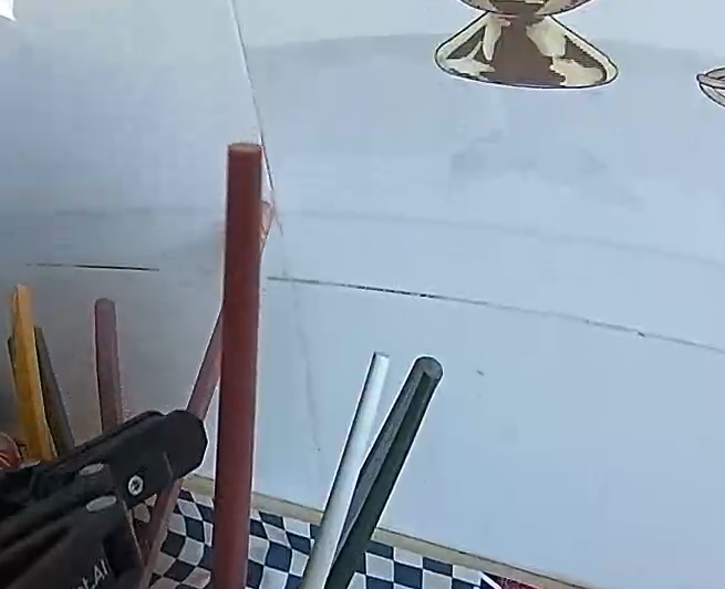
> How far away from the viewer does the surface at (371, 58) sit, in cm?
Somewhere near 22.2 cm.
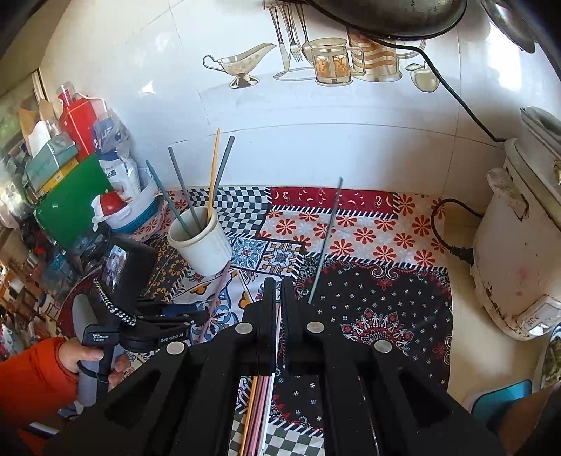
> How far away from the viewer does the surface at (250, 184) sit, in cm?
Somewhere near 46.0 cm.
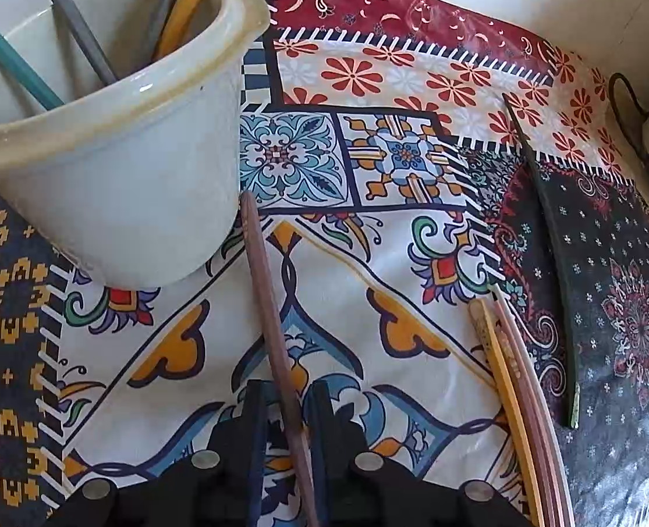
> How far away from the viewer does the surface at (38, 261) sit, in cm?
Somewhere near 12.6 cm.
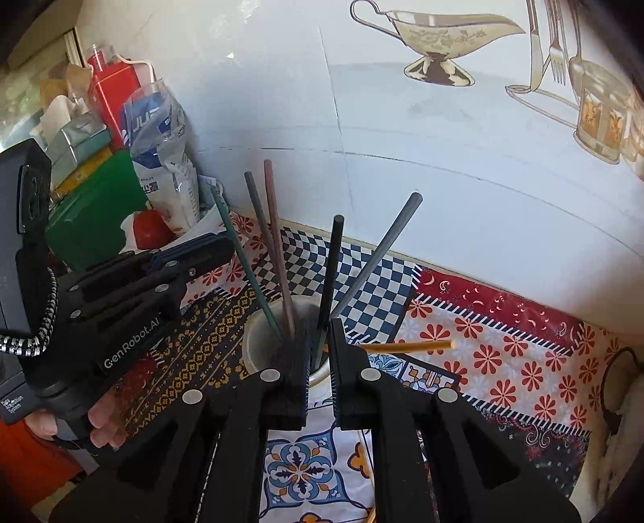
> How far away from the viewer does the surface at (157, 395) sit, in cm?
Somewhere near 27.5 cm.
